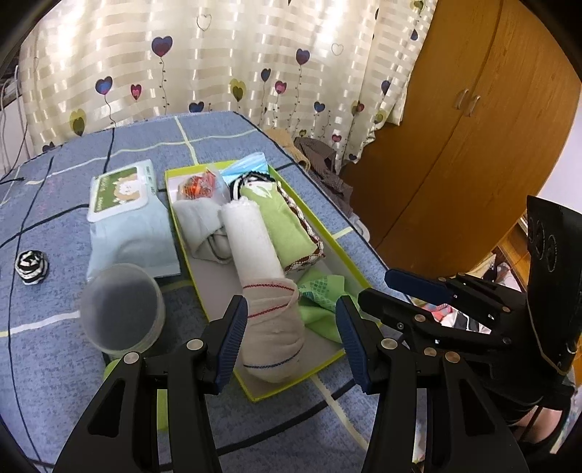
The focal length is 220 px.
1. Which one's further back, the spot at pixel (259, 230) or the spot at pixel (271, 92)?
A: the spot at pixel (259, 230)
B: the spot at pixel (271, 92)
B
2. Need depth of the spot at pixel (347, 394) from the camera.
A: 3.5 inches
B: 1.0 inches
C: 6.6 inches
D: 1.8 inches
C
3. depth from camera for the spot at pixel (329, 254)
A: 18.6 inches
B: 10.0 inches
C: 5.4 inches
D: 2.9 inches
B
